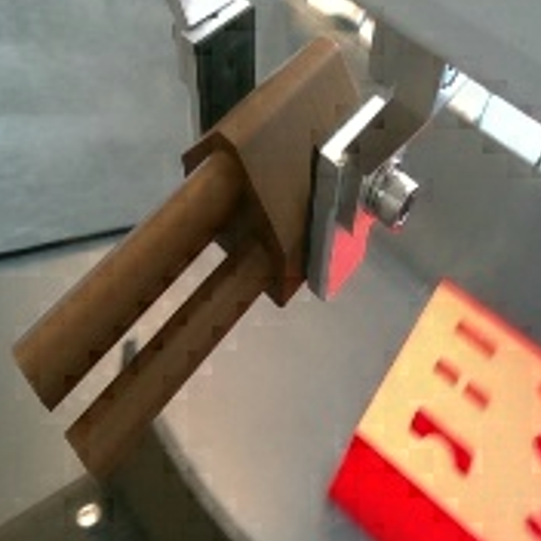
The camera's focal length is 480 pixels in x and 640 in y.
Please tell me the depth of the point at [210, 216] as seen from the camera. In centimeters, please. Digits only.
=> 11.3
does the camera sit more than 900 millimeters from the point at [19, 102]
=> no
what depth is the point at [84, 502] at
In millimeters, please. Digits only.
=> 247
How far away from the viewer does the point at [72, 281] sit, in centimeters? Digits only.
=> 37.1
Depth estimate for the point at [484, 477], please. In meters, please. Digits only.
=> 0.306
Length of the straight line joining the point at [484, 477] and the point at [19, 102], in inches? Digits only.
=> 15.8
